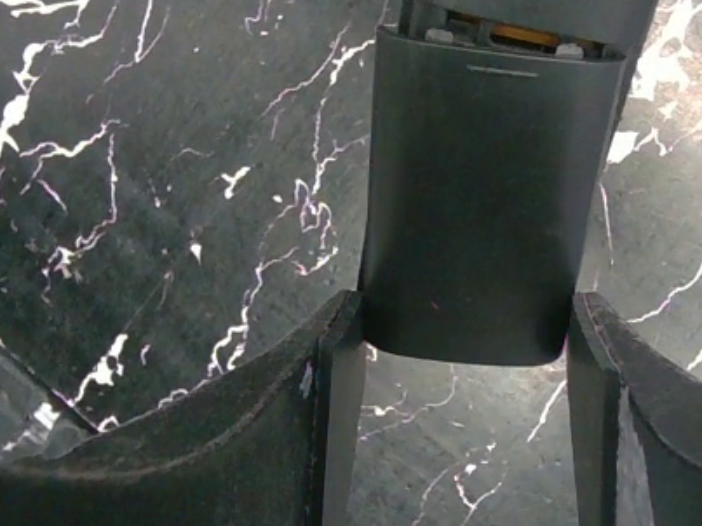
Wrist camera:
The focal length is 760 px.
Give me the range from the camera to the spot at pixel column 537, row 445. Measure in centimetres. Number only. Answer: 30.4
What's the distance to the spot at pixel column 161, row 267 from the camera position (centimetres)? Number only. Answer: 34.3
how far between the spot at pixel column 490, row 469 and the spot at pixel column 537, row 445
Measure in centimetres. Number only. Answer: 2.3
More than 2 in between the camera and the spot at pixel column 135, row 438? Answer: yes
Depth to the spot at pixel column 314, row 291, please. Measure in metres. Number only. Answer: 0.322
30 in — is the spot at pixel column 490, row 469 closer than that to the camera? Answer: yes
